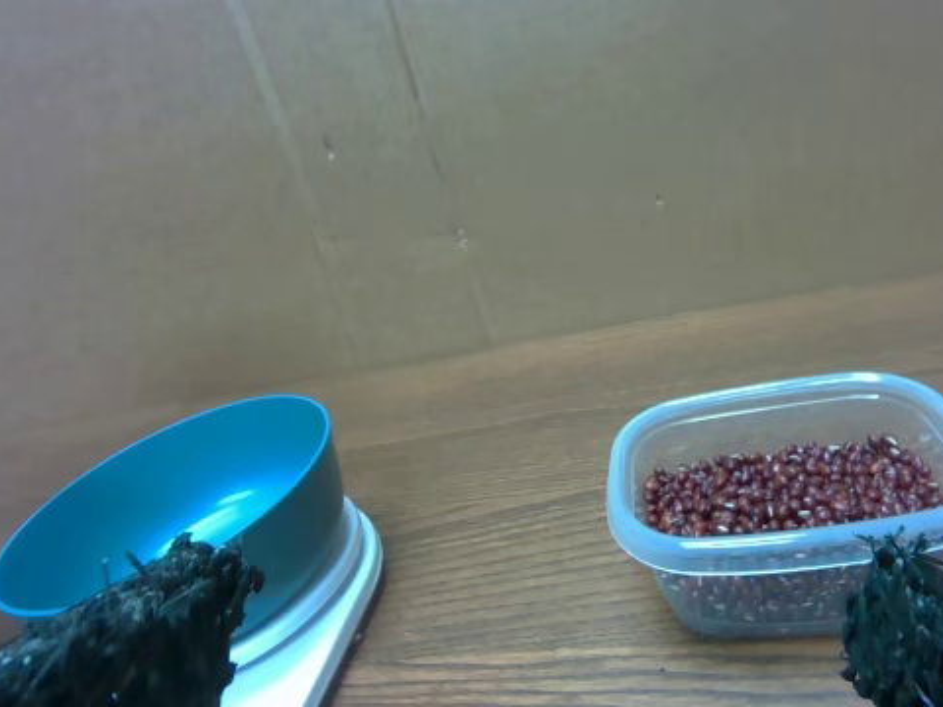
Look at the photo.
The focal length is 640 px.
Which is nearer the fingertip pads, the white scale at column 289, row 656 or the blue bowl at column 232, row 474?
Answer: The white scale.
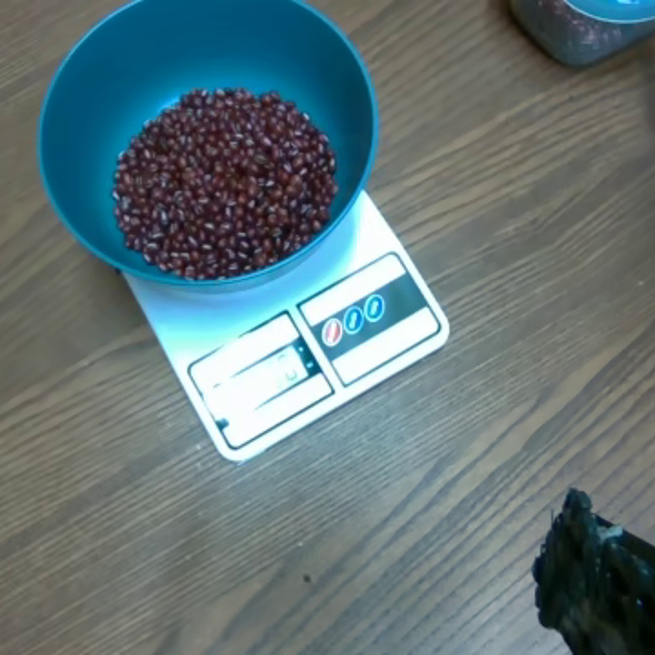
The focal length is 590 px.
Which is nearer the fingertip pads, the white scale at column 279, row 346 or the blue bowl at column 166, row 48?
Answer: The white scale.
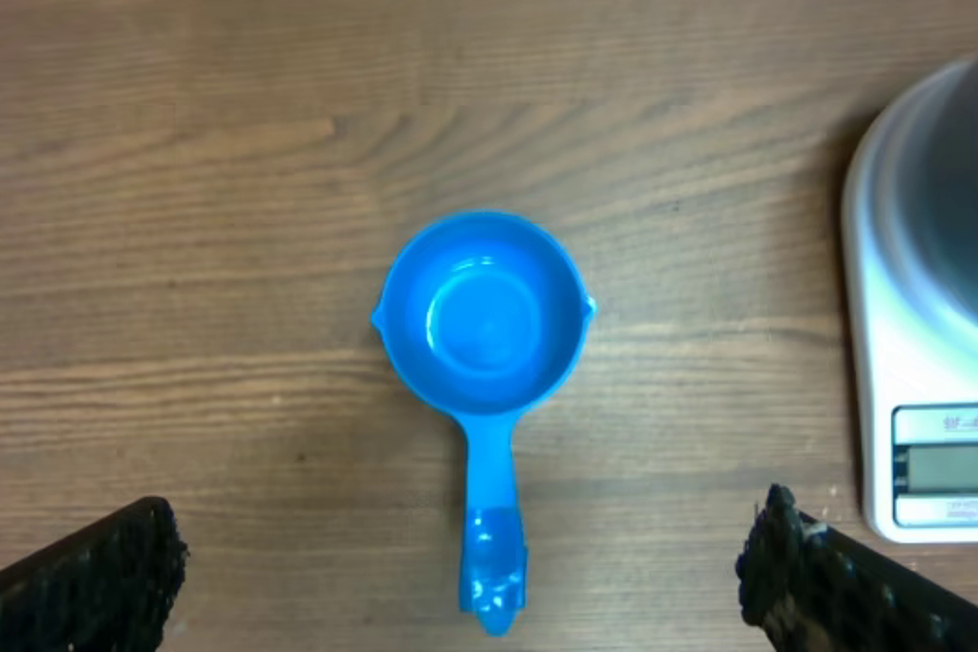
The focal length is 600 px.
Which is nearer the fingertip pads, the scoop or the white scale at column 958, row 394?
Answer: The scoop.
